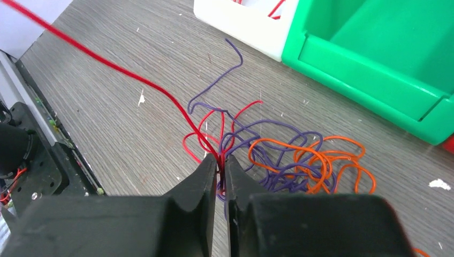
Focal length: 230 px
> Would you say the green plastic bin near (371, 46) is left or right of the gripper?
right
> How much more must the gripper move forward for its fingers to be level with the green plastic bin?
10.0 cm
